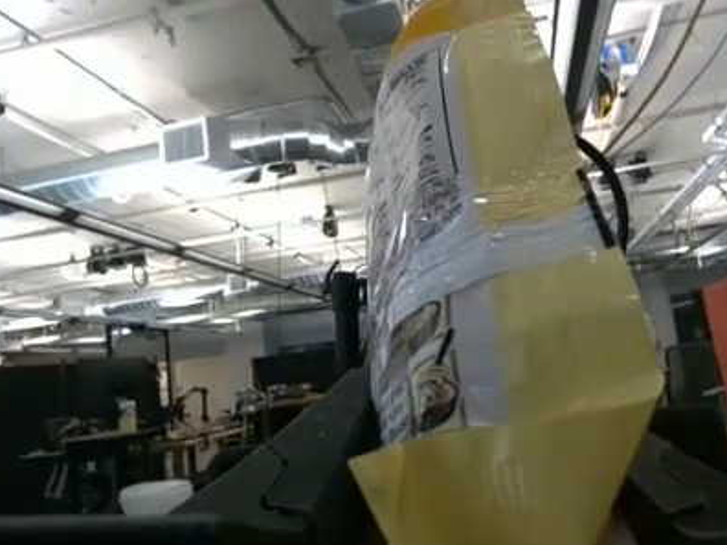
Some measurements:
What's the depth of the packet at (502,287) in this frame?
0.07 m
Is it more than 2.5 m from the camera to the spot at (24,300)?
yep
Report the depth value at the spot at (43,373).
4.87 m
Camera distance of the spot at (265,281)?
5.43 m
checking depth order, the spot at (219,402) or the spot at (553,375) nearer the camera?
the spot at (553,375)
If I'm looking through this camera, how far away is the spot at (63,422)?
4.62 m
